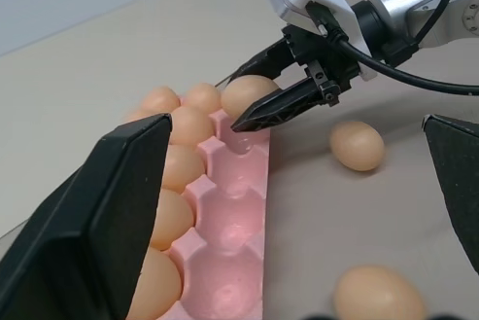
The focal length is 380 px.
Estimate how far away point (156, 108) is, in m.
0.35
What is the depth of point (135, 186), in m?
0.07
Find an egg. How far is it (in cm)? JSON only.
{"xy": [372, 295], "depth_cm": 19.6}
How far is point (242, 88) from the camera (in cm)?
33.3
